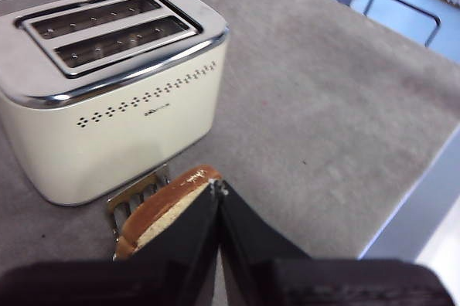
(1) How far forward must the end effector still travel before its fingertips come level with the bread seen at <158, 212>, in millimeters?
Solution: approximately 115 mm
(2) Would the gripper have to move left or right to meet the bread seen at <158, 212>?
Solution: left
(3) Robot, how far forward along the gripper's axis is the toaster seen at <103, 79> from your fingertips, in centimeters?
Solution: approximately 18.8 cm
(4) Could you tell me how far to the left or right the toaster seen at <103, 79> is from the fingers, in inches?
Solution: left: 4.0 in
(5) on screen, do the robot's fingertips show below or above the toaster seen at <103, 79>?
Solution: below
